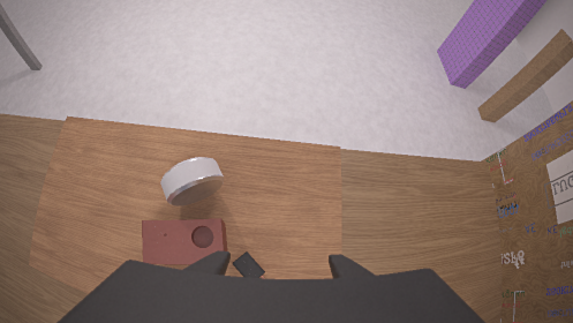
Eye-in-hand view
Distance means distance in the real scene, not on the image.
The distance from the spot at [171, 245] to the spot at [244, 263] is 4.1 inches.
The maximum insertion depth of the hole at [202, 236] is 0.6 inches.
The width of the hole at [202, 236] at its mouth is 1.1 inches.
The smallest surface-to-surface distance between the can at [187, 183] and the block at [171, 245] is 0.9 inches.
